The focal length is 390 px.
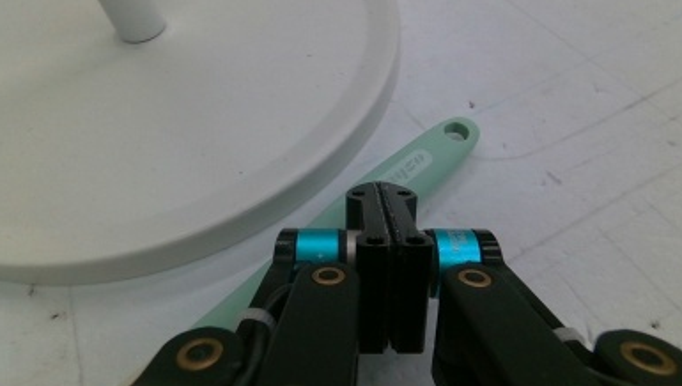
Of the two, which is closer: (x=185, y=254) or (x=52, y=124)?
(x=185, y=254)

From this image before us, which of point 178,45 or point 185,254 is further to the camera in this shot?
point 178,45

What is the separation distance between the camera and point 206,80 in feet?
0.456

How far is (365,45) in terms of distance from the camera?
0.146 m

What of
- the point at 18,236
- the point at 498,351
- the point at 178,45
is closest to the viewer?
the point at 498,351

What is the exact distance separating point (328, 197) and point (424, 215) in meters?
0.030

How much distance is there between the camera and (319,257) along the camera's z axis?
77 mm

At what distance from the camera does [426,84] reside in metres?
0.149

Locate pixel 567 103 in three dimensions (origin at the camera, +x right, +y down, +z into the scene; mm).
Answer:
(82, -33, 140)

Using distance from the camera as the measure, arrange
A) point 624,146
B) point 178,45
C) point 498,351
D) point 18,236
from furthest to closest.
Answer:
1. point 178,45
2. point 624,146
3. point 18,236
4. point 498,351

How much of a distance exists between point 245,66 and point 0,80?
93 millimetres

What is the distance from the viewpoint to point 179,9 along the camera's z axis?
16.5 centimetres

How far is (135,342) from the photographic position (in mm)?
100

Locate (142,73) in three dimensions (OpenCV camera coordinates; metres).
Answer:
(-0.074, -0.045, 0.143)

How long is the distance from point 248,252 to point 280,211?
1.5 cm

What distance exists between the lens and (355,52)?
0.144 m

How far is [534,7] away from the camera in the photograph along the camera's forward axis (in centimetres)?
17.2

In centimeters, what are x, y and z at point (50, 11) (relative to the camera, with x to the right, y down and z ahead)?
(-12.8, -8.0, 16.8)

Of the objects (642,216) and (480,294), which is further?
(642,216)

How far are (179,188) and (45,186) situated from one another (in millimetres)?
42

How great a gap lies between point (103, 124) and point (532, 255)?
0.142 meters

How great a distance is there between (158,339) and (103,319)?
0.69 inches

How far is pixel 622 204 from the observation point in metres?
0.116
